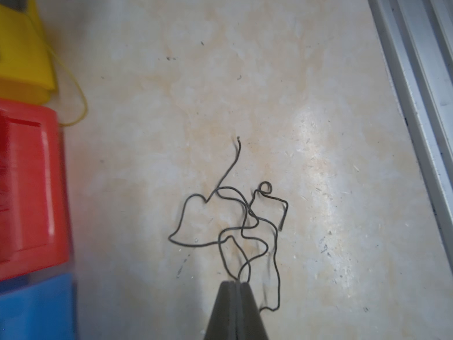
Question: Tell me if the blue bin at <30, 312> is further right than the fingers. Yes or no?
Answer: no

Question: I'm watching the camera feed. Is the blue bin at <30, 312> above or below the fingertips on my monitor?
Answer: below

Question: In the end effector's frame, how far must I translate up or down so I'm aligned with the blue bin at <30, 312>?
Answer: down: 3.2 cm

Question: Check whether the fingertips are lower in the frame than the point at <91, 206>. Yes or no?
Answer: yes

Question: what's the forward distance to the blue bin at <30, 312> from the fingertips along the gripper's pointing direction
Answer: approximately 0.7 cm

